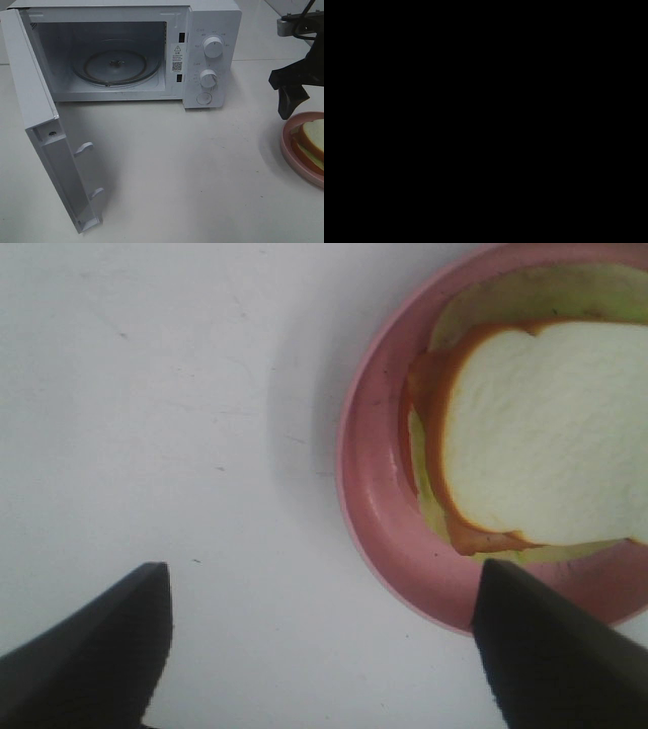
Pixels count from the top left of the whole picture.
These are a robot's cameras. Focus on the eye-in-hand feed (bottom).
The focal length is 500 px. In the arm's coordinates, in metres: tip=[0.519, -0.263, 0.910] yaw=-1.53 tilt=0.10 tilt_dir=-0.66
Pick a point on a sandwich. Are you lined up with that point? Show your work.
Sandwich: at (537, 429)
Where the gripper would land: (299, 441)
Gap right in the picture ≈ 0.103 m
Gap up in the picture ≈ 0.018 m
Picture right, in the arm's axes = (cos(yaw), sin(yaw)) = (cos(-1.53), sin(-1.53)) = (0.041, -0.999)
Picture up, in the arm's axes = (-sin(yaw), cos(yaw)) = (0.999, 0.041)
Move = gap right * picture right + gap up * picture up = 0.103 * (0.041, -0.999) + 0.018 * (0.999, 0.041) = (0.022, -0.102) m
New position = tip + move = (0.519, -0.263) + (0.022, -0.102) = (0.541, -0.365) m
Length of the move = sqrt(0.022^2 + (-0.102)^2) = 0.104 m
Lined up (within 0.02 m)? 0.104 >= 0.02, so no
